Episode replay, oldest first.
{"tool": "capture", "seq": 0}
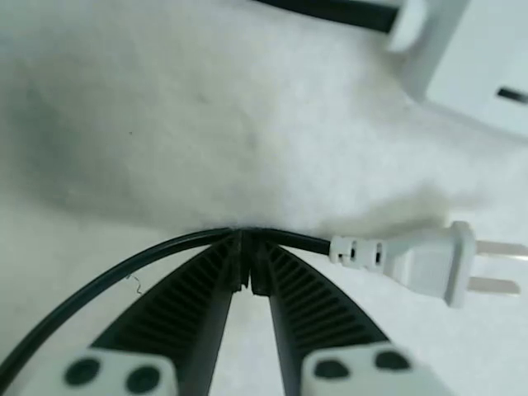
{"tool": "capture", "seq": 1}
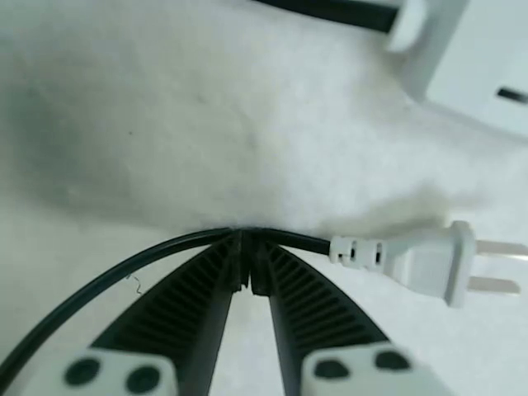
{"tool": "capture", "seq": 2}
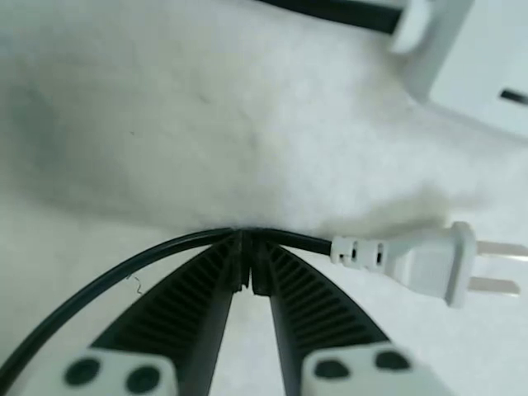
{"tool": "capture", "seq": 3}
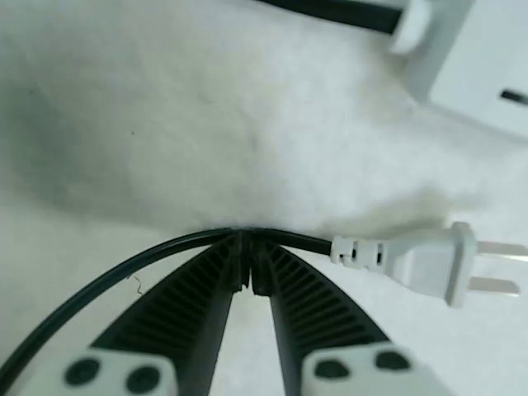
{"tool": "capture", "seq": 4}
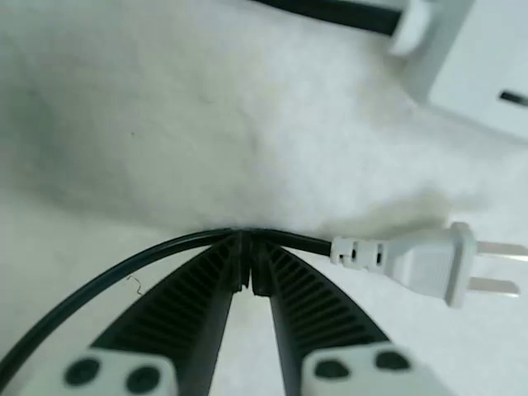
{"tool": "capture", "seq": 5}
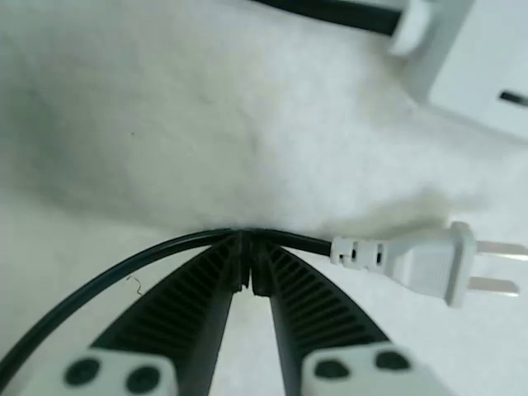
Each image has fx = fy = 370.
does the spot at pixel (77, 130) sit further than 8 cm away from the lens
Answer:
yes
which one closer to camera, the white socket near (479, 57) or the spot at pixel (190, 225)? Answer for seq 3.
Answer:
white socket near (479, 57)
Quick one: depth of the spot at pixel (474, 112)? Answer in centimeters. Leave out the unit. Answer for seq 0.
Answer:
10.3
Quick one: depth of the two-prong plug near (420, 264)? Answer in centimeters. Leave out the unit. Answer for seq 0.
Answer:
13.0
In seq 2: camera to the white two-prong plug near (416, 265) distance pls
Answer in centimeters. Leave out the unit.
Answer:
13.2
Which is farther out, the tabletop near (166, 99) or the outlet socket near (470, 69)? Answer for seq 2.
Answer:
tabletop
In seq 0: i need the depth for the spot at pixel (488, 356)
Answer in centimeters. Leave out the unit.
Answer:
17.3
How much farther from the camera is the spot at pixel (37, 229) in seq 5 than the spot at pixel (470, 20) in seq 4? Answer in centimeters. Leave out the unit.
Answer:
5.2
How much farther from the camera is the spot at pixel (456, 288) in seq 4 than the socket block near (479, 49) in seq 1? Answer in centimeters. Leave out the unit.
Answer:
3.6
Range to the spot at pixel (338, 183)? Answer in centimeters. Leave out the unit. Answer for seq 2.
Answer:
13.7
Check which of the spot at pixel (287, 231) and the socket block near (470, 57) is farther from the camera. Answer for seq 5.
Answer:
spot at pixel (287, 231)
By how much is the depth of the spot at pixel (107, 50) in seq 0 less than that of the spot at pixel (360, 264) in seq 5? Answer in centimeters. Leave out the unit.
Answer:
2.8
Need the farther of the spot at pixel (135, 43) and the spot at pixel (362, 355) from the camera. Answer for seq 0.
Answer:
spot at pixel (135, 43)
